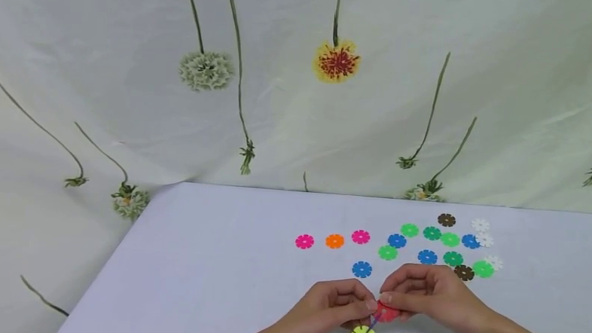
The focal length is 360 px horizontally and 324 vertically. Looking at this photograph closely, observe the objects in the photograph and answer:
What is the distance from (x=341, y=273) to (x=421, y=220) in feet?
0.63

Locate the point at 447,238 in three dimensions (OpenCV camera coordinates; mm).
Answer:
(271, 143, 615)

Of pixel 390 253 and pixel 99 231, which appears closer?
pixel 390 253

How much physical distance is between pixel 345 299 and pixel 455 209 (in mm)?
323

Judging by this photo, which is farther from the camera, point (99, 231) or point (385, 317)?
point (99, 231)

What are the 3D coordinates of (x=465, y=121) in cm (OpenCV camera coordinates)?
(24.6, -7.2, 50.7)

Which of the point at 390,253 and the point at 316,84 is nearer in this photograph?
the point at 316,84

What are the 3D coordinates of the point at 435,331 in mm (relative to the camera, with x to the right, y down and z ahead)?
(191, 250, 463)

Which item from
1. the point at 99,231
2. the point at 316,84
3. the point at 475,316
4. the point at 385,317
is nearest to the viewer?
the point at 475,316

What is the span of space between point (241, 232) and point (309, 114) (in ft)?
0.90

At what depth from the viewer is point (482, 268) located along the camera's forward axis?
1.848 feet

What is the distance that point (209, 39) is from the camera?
20.41 inches

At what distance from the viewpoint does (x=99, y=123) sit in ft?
2.03

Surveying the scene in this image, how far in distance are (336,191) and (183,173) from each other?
30.9 cm

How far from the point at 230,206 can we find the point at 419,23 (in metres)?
0.50

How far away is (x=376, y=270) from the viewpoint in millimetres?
582

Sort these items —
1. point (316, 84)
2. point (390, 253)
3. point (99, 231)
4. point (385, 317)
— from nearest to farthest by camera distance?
point (385, 317)
point (316, 84)
point (390, 253)
point (99, 231)

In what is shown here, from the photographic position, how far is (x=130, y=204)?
2.503 ft

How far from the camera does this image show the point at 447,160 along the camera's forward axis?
1.917 ft

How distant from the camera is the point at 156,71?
0.56m

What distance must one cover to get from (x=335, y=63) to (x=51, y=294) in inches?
22.16

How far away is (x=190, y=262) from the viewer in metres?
0.64

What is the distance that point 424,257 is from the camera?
59.4 centimetres
